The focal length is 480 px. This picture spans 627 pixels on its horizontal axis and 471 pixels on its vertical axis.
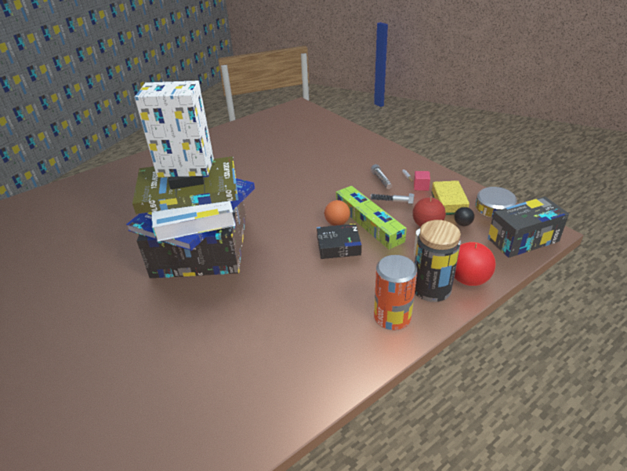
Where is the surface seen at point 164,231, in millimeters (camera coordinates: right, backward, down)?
(-269, -873, -8)

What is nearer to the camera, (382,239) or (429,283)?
(429,283)

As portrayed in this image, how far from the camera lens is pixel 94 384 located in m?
0.780

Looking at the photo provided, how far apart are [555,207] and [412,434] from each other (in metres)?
1.003

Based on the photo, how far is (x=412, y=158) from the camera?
130.2 centimetres

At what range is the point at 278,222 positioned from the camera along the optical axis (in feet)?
3.611

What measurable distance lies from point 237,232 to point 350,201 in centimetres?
27.2

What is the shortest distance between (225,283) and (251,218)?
0.707 ft

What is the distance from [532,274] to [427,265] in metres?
0.252

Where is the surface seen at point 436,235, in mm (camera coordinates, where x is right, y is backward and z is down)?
(208, -816, 1)

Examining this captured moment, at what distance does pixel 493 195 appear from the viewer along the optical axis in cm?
108.8

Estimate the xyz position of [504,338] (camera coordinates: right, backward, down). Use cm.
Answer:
(76.7, -194.8, 41.4)

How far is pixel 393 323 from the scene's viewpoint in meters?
0.824

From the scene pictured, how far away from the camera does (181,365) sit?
31.57 inches

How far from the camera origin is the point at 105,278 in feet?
3.209

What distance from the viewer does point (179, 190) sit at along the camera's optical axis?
2.978 feet

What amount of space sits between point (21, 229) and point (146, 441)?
68.2cm

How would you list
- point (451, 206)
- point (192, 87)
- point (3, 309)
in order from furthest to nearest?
1. point (451, 206)
2. point (3, 309)
3. point (192, 87)

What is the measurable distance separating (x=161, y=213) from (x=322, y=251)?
1.052ft

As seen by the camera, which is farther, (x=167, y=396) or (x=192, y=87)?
(x=192, y=87)

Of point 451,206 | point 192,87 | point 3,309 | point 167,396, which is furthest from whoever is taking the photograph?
point 451,206

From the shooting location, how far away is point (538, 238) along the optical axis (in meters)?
0.972
